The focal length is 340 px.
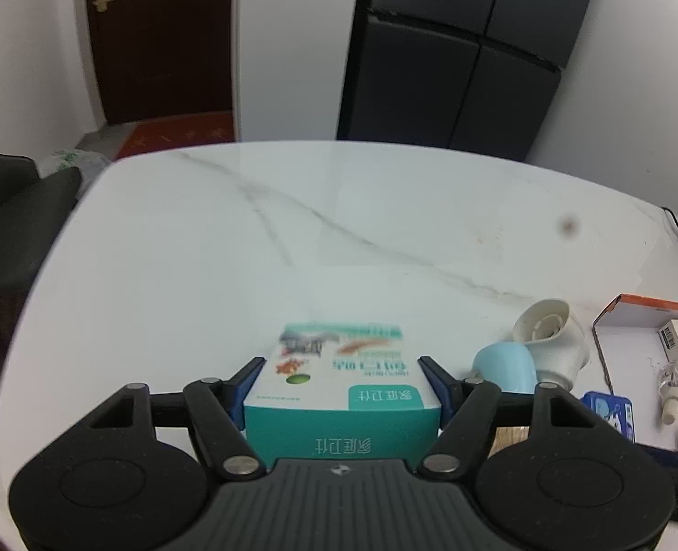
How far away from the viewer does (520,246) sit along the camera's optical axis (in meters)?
0.34

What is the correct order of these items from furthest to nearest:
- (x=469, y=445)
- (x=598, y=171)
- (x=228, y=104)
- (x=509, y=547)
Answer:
(x=228, y=104) > (x=598, y=171) > (x=469, y=445) > (x=509, y=547)

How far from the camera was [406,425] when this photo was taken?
10.4 centimetres

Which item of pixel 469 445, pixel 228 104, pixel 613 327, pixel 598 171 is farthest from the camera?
pixel 228 104

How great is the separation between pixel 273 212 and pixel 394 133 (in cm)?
108.2

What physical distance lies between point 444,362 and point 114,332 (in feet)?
0.85

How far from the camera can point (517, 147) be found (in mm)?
1313

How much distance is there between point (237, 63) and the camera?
0.92 metres

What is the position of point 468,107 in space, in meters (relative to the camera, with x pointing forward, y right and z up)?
(1.149, 0.502, 0.663)

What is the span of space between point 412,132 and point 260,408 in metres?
1.33

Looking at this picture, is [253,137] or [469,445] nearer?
[469,445]

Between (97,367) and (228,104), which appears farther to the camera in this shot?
(228,104)

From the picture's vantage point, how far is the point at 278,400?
107mm

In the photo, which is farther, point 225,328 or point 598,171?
point 598,171

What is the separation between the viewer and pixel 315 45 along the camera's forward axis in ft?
2.97

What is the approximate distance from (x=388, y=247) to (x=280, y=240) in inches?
3.90

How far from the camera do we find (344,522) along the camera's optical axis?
0.04m

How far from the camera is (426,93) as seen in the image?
3.607 ft

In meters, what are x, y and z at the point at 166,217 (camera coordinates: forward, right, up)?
(0.306, -0.171, 0.059)

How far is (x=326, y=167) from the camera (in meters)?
0.38

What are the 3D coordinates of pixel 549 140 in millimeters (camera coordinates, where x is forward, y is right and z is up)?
(1208, 924, 607)

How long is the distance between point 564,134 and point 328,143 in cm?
126.6

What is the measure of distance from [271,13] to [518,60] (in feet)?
2.95
